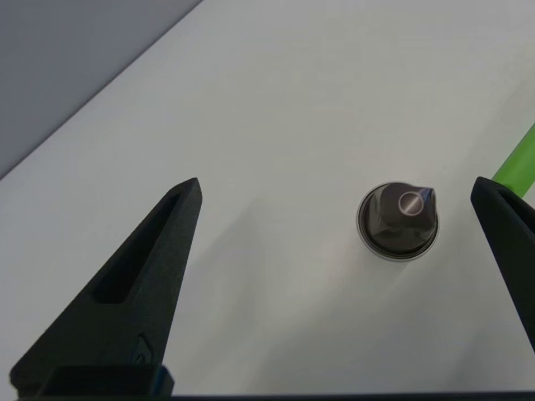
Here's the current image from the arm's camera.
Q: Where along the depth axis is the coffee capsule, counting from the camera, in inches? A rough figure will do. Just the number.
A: 6
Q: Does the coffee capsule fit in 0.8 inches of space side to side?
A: no
